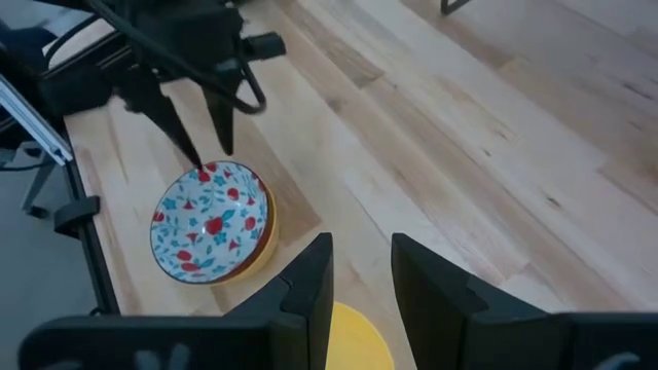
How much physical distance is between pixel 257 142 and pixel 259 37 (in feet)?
0.483

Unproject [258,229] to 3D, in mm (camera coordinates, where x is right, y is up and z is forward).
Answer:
(-73, -43, 342)

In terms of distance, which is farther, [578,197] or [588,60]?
[588,60]

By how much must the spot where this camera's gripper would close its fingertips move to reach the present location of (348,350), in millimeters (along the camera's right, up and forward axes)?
(5, -124, 182)

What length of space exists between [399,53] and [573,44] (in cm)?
19.6

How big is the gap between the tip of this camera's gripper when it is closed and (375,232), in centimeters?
23.1

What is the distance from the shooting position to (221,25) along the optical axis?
226 mm

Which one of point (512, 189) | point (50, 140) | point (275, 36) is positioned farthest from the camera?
point (50, 140)

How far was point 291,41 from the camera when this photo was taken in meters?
0.475

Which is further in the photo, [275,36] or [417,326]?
[275,36]

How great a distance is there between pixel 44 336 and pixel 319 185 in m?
0.335

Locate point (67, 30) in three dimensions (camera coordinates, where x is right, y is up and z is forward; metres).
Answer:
(-0.466, 0.279, 0.588)

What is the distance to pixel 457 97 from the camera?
0.383 meters

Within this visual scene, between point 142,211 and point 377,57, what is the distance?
350 millimetres

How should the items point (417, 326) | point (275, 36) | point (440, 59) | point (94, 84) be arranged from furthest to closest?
point (440, 59) > point (275, 36) > point (94, 84) > point (417, 326)

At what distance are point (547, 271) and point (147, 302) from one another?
392mm

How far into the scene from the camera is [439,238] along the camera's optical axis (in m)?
0.321

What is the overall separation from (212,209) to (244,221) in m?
0.039

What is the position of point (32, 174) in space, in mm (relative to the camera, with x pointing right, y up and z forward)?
(-1376, 63, 1532)

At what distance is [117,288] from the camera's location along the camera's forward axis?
36.6 cm

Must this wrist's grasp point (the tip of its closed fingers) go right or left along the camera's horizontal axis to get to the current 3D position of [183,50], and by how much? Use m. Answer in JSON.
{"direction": "left", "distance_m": 0.112}

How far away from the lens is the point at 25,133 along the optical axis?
0.493 meters

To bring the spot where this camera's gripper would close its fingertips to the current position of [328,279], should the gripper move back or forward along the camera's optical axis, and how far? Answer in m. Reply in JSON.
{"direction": "back", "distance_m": 0.026}

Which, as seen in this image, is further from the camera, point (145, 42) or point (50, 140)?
point (50, 140)

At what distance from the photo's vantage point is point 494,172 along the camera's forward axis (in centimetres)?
33.8

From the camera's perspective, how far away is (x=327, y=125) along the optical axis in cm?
40.1

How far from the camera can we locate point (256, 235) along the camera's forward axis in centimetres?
34.1
